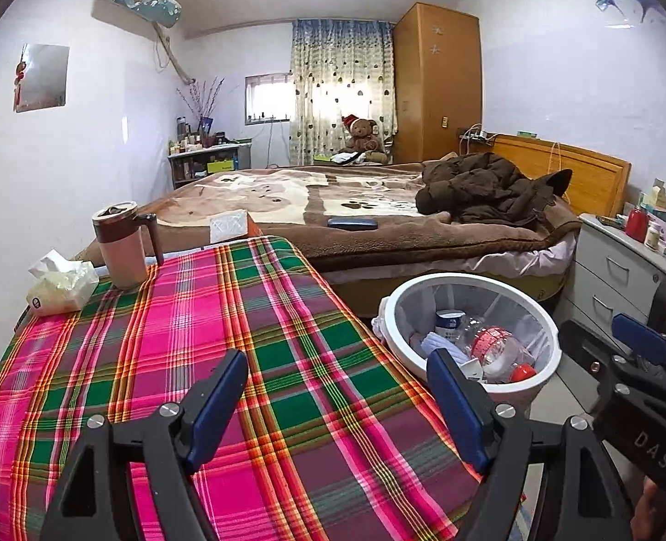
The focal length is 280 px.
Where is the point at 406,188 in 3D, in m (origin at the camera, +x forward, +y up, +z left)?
(1.384, 0.424, -0.376)

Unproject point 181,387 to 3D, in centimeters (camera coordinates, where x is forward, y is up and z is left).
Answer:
(23.0, -11.2, 14.7)

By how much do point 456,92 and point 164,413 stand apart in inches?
94.90

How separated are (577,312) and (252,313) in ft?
3.28

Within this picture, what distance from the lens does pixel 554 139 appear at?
3.540 ft

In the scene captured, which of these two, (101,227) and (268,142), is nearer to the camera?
(101,227)

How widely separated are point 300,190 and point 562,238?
3.595 ft

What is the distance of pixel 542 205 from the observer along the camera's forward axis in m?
0.78

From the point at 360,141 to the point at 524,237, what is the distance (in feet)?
6.88

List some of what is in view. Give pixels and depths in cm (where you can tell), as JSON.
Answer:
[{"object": "plaid table", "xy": [180, 338], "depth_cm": 29.2}, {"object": "brown jacket", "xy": [492, 191], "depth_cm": 86.0}, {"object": "tissue pack", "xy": [60, 283]}, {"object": "white trash bin", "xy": [549, 333], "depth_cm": 28.3}, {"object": "red label", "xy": [489, 339], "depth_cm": 30.3}, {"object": "small tub", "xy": [448, 322], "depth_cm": 39.9}]

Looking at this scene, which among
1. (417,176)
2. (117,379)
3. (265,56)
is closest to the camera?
(117,379)

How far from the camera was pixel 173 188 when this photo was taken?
7.434ft

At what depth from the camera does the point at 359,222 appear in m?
0.83

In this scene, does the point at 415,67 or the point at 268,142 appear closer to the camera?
the point at 415,67

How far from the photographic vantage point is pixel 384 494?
0.15 meters

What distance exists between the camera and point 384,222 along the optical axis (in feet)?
2.80

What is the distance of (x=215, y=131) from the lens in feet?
7.96

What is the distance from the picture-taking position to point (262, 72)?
7.292ft
